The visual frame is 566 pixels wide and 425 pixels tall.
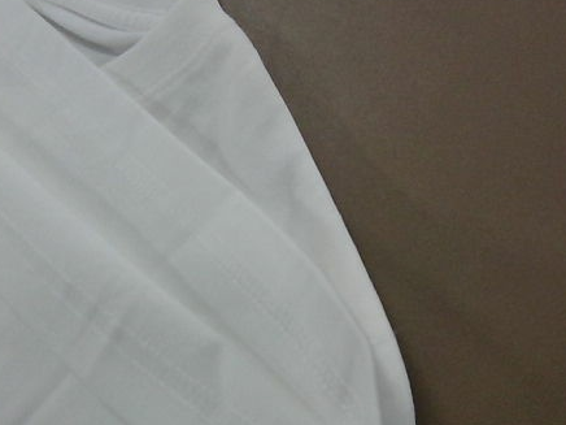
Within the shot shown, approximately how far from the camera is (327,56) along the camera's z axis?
22.7 centimetres

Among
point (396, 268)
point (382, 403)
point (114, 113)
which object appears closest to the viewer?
point (382, 403)

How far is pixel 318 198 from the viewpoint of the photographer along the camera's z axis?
210 millimetres

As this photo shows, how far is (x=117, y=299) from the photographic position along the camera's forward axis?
21.2cm

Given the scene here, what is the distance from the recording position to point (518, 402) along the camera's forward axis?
191mm

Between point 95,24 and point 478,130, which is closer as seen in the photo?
point 478,130

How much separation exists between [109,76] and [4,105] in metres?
0.045

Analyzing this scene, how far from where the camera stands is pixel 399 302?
0.204 meters

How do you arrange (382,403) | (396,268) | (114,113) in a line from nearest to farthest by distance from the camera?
(382,403) → (396,268) → (114,113)

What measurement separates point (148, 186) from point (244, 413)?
0.283 ft

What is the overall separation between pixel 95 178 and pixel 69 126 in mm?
25

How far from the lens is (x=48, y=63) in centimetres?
24.1

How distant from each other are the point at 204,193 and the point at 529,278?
115 mm

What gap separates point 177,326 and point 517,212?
4.80 inches

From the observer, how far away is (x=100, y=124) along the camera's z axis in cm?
23.0

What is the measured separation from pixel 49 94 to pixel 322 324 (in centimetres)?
14.0

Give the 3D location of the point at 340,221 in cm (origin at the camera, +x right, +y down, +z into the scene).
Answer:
(2.0, 0.3, 20.7)

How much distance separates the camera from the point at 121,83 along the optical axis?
9.19 inches

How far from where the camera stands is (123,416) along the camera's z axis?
21.0cm

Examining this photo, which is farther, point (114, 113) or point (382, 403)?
point (114, 113)

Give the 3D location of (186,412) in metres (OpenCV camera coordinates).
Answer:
(-0.032, 0.066, 0.203)

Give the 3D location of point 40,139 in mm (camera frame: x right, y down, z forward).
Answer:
(-94, -28, 234)
